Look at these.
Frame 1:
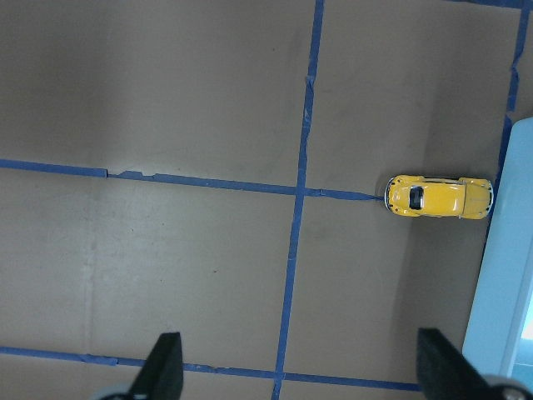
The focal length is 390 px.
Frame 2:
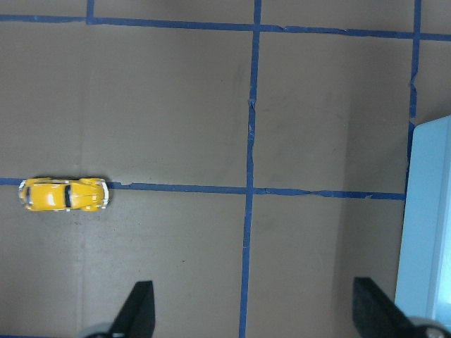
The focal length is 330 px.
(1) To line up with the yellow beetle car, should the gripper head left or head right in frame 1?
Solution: right
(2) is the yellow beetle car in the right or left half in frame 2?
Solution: left
